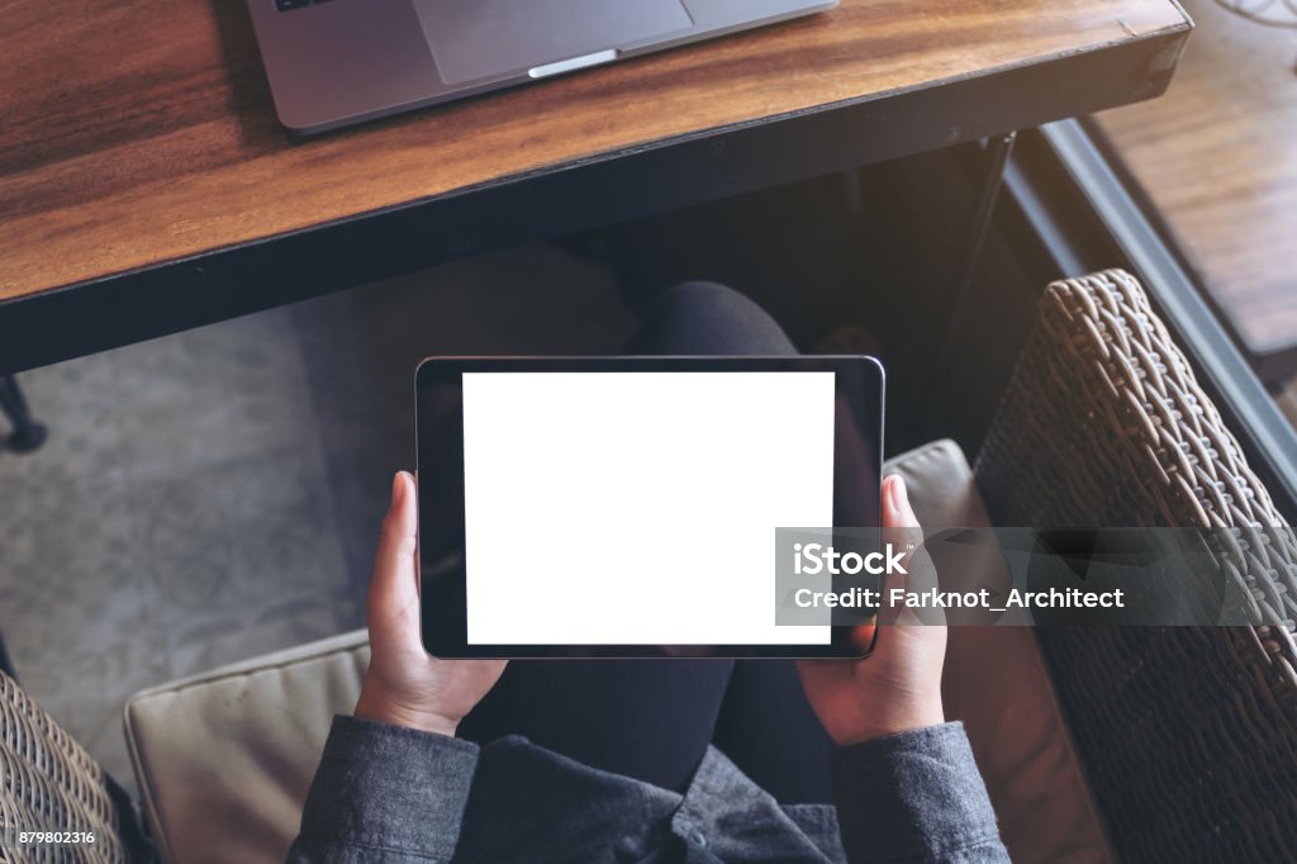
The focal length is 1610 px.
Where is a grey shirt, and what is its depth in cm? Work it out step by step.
Pixel: (631, 815)
Edges: (309, 800), (993, 815)
Size in pixels = √((993 - 309)² + (815 - 800)²) = 684 px
Real size ≈ 31.5 cm
Distance = focal length · real size / size in pixels = 1610 · 31.5 / 684 = 74.1 cm
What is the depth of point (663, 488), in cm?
74.6
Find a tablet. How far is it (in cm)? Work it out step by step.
Pixel: (633, 501)
Edges: (419, 528), (878, 466)
Size in pixels = √((878 - 419)² + (528 - 466)²) = 463 px
Real size ≈ 21.4 cm
Distance = focal length · real size / size in pixels = 1610 · 21.4 / 463 = 74.4 cm
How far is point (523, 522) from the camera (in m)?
0.75
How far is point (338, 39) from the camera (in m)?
0.79
